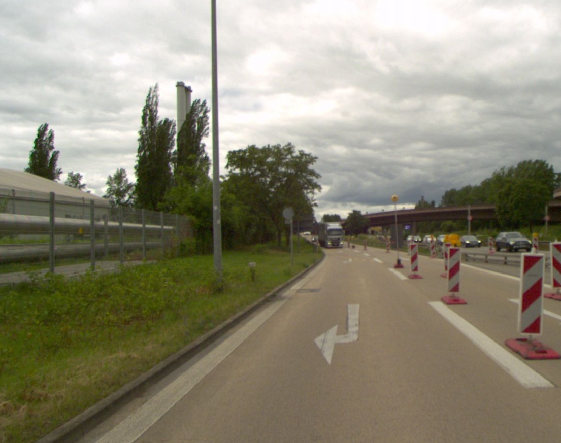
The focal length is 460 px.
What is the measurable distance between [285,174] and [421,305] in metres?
33.0

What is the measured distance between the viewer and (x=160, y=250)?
74.6 ft

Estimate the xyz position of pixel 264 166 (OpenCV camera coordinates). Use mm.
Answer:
(-994, -4830, 42386)

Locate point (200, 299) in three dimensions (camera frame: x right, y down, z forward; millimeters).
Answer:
(-1898, 1988, 12059)

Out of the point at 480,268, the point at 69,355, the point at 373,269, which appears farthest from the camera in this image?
the point at 373,269

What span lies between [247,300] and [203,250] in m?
20.4

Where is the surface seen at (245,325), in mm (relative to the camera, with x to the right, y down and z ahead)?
(-606, 2092, 9431)

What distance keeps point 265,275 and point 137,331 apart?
10460 mm

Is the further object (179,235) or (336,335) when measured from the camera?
(179,235)

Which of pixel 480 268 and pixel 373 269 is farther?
pixel 373 269

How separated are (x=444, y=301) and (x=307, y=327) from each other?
367 cm

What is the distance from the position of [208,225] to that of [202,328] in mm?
22722

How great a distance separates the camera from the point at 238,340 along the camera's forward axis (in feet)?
26.4

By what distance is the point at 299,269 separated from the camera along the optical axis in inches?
860

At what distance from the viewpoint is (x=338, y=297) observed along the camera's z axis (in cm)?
1271

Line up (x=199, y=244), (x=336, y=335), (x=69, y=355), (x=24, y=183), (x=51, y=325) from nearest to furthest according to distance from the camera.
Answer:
(x=69, y=355), (x=336, y=335), (x=51, y=325), (x=199, y=244), (x=24, y=183)

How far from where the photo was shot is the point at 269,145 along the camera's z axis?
155 feet

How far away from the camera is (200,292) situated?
484 inches

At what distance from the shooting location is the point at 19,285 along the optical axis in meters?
12.0

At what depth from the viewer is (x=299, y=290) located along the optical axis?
15003 mm

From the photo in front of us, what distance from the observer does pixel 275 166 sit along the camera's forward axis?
43310 mm

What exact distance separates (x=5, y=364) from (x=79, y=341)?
1.96 m
